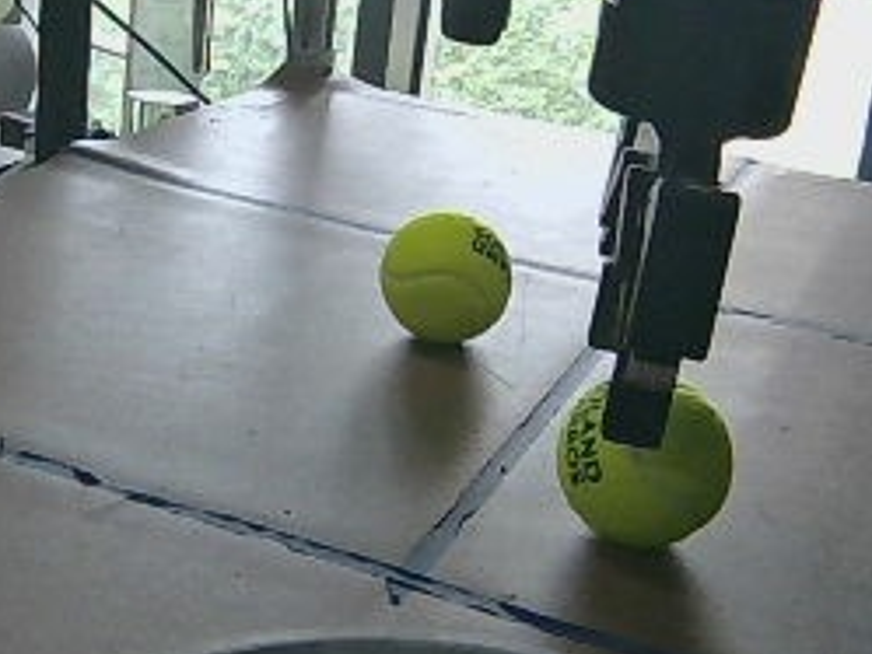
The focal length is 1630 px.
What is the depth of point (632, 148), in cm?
57.4
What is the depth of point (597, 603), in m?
0.589
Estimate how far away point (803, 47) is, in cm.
54.4
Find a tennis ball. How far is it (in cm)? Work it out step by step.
Pixel: (443, 271)
Endpoints: (379, 276), (509, 276)
Apparent size = 509 − 379 = 130 px
Real size ≈ 6.4 cm
Depth = focal length × real size / apparent size = 1630 × 6.4 / 130 = 80.2 cm
